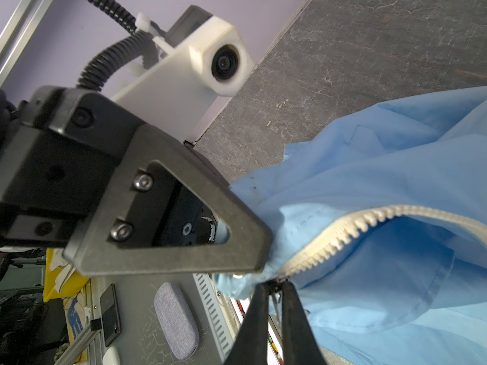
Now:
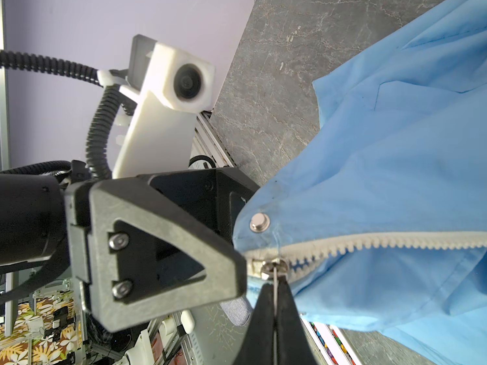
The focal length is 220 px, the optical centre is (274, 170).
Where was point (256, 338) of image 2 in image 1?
on the gripper
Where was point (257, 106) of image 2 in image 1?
[241, 149]
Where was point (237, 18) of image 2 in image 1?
hidden
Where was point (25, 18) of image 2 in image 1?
[59, 26]
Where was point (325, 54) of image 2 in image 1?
[304, 124]
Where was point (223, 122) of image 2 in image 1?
[206, 155]
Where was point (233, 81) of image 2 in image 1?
[223, 123]
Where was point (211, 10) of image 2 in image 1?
hidden
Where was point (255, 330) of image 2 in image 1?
on the gripper
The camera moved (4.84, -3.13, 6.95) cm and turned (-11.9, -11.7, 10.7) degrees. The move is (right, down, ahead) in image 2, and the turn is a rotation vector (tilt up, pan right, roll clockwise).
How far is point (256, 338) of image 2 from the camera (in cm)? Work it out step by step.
Same point in image 1: it moves with the camera, so can't triangulate
Depth by eye ≈ 6.3 cm
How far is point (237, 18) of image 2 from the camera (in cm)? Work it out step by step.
Same point in image 1: hidden, so can't triangulate
Depth by eye ≈ 51.9 cm
